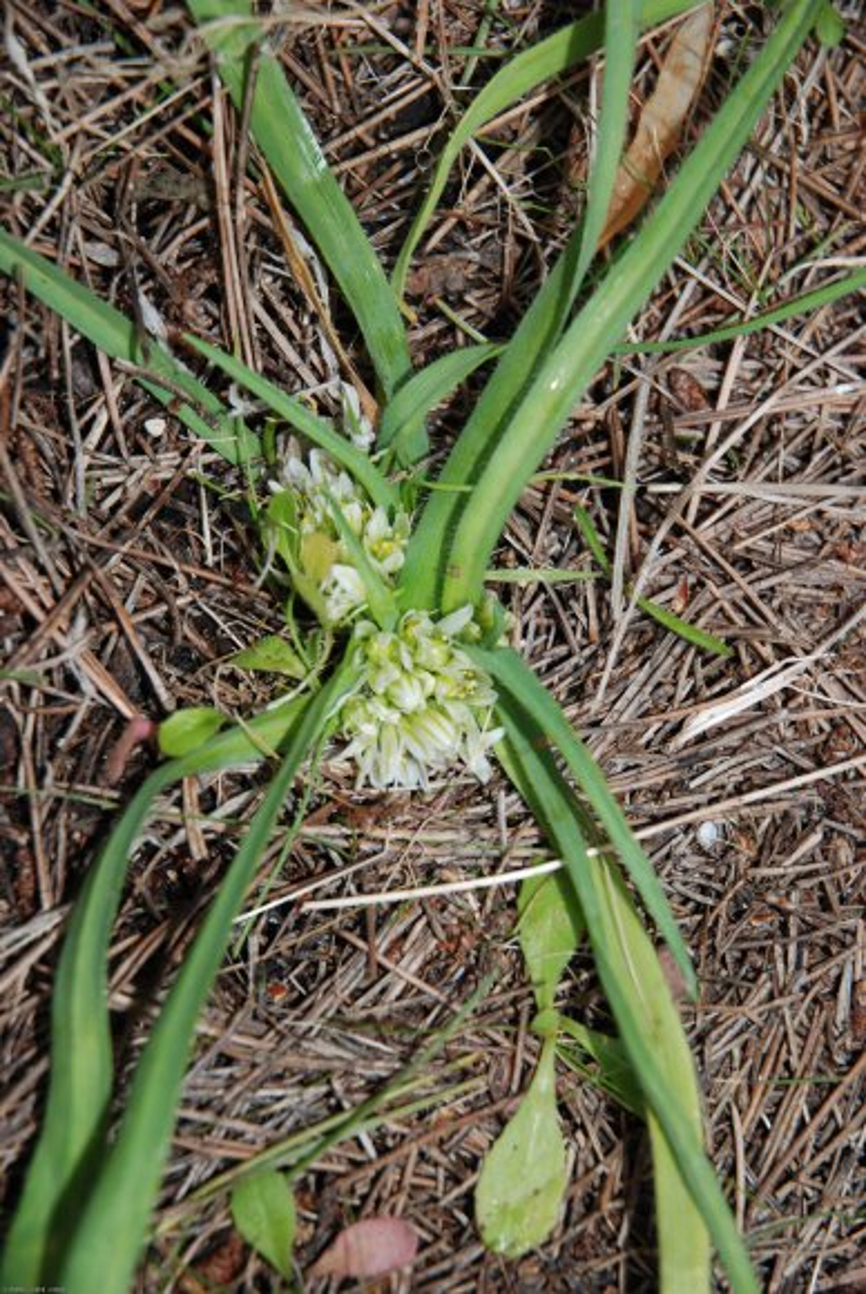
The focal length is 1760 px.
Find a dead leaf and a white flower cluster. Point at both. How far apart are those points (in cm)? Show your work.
Dead leaf: pixel (369, 1250), depth ≈ 25.1 cm
White flower cluster: pixel (418, 703), depth ≈ 25.1 cm
Offset across the image ≈ 7.8 cm
Depth offset = 25.1 - 25.1 = 0.0 cm
Distance = √(offset across the image² + depth offset²) = √(7.8² + 0.0²) = 7.8 cm
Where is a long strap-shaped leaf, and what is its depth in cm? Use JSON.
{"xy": [172, 1047], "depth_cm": 21.8}
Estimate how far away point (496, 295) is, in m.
0.277
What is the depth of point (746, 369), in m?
0.287
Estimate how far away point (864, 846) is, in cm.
28.1
